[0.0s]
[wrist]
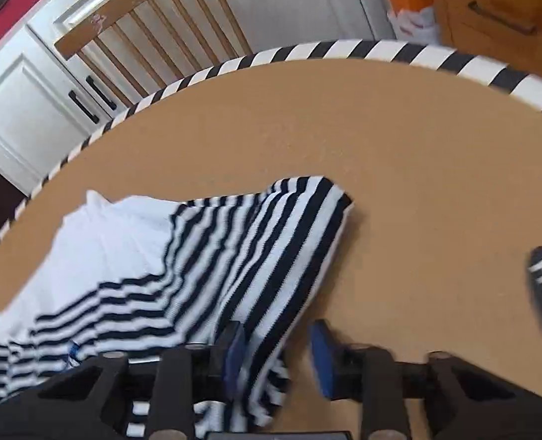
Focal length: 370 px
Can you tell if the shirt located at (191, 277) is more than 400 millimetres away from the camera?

No

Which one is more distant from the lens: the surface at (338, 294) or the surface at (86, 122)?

surface at (86, 122)

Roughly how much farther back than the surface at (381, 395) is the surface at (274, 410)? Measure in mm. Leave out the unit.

92

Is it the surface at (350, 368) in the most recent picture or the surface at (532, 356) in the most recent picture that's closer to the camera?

surface at (350, 368) in the most recent picture

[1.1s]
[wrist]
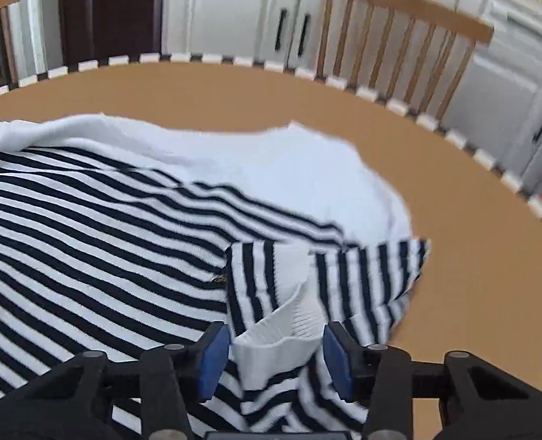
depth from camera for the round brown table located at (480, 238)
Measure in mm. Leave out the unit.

318

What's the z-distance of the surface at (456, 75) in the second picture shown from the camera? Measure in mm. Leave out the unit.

897

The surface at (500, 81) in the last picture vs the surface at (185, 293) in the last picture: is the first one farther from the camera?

Yes

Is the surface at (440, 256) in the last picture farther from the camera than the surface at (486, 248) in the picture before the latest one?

Yes

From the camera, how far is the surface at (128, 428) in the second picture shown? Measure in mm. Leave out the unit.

149

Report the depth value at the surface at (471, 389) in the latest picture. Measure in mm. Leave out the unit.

65

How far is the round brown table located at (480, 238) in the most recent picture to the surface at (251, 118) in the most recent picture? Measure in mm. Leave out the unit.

274

